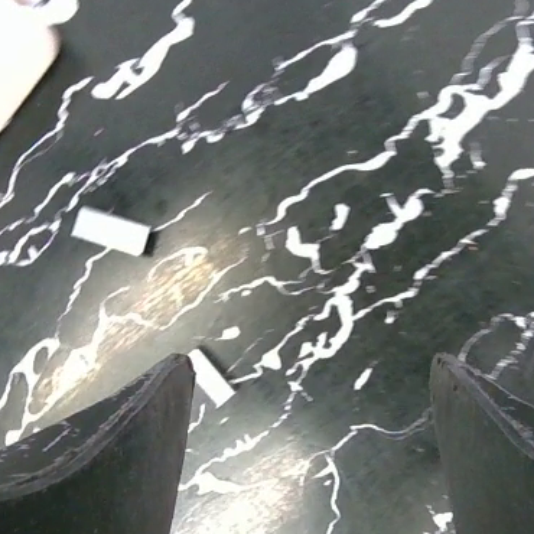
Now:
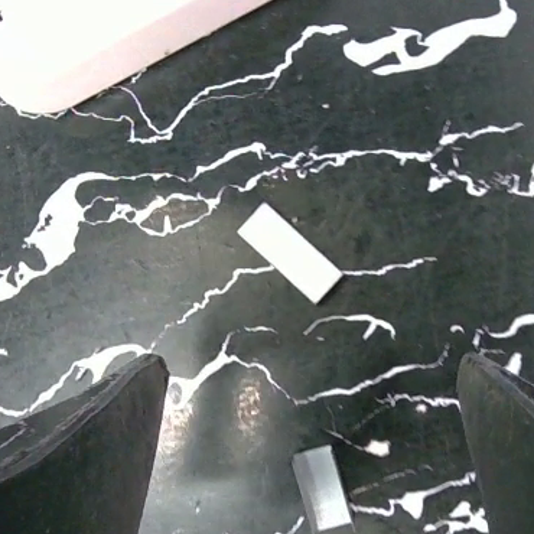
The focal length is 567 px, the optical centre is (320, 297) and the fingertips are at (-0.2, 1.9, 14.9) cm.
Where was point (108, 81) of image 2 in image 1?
out of view
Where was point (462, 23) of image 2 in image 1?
[159, 41]
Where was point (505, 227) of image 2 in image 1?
[244, 151]
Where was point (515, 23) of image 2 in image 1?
[194, 25]
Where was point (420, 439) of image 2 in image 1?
[255, 314]
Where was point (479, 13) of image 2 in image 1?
[167, 30]
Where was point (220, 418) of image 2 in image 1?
[119, 363]
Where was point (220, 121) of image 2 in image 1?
[38, 173]
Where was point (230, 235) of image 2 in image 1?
[74, 241]
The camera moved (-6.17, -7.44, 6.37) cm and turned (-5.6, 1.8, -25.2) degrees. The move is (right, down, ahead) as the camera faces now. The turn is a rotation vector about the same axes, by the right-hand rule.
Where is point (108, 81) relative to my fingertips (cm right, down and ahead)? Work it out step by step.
In image 1: out of view, so can't triangulate
Depth ~ 16.9 cm
Right of the camera = (x - centre x) * depth / focal length = (108 - 320) * 16.9 / 567 = -6.3 cm
Down from the camera = (y - centre y) * depth / focal length = (81 - 297) * 16.9 / 567 = -6.4 cm
From the fingertips = (right, down, depth) - fingertips = (-6.3, -6.4, 16.9) - (-0.2, 1.9, 14.9) = (-6.1, -8.3, 2.0) cm
Between the fingers? no
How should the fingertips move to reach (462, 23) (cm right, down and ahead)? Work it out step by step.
In image 1: (159, 41)
Lens distortion: small
Without the rotation = (159, 41) rotated by (5.6, -1.8, 25.2) degrees = (276, -82)
Disparity in x = 276 - 462 = -186 px
Pixels from centre = 276 - 320 = -44 px
Depth = (focal length * move right - pixels from centre * move ahead) / disparity = (567 * (-6.17) - (-44) * 6.37) / (-186) = (-3498.39 - (-280.28)) / (-186) = -3218.11 / (-186) = 17.3 cm
Right of the camera = (x - centre x) * depth / focal length = (462 - 320) * 17.3 / 567 = 4.3 cm
Down from the camera = (y - centre y) * depth / focal length = (23 - 297) * 17.3 / 567 = -8.4 cm
From the fingertips = (right, down, depth) - fingertips = (4.3, -8.4, 17.3) - (-0.2, 1.9, 14.9) = (4.5, -10.3, 2.4) cm
Between the fingers? no
